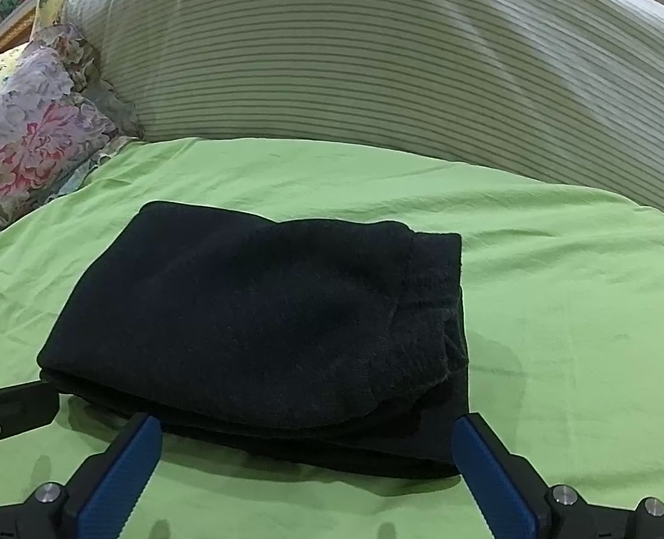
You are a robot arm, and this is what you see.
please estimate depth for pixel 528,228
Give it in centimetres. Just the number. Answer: 30
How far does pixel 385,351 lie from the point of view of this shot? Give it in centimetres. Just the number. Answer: 15
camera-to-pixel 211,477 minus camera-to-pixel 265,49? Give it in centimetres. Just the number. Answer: -22
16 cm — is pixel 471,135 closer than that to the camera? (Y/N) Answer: N
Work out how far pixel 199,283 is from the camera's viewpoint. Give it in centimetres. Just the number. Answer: 19
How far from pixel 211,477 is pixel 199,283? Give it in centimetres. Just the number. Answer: 10
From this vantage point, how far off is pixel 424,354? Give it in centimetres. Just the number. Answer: 14
